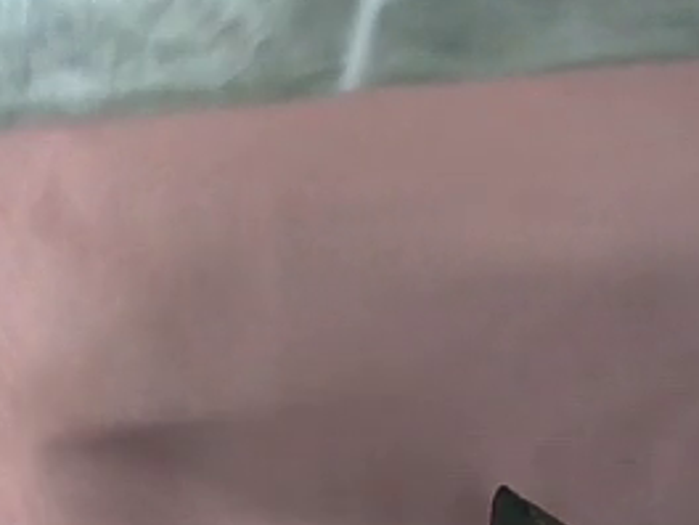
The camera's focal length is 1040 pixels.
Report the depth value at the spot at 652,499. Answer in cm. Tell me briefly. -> The spot at 652,499 appears at a camera distance of 16 centimetres.
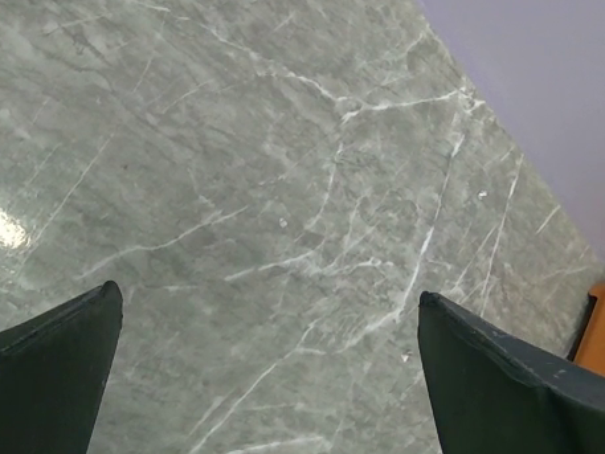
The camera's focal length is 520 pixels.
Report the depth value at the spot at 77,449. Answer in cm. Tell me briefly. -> The spot at 77,449 appears at a camera distance of 12 centimetres.
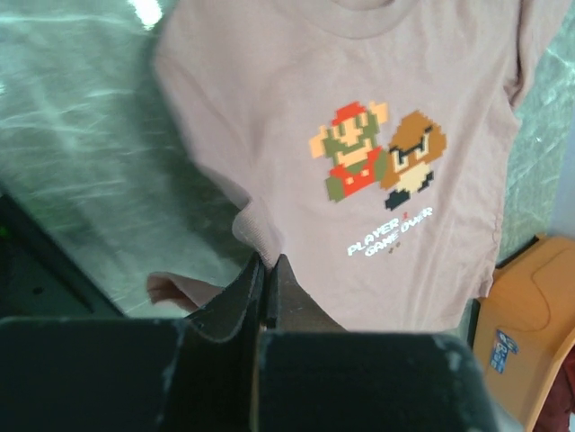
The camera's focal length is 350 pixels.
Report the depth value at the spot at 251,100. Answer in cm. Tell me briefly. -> The spot at 251,100 appears at a camera distance of 29 centimetres.
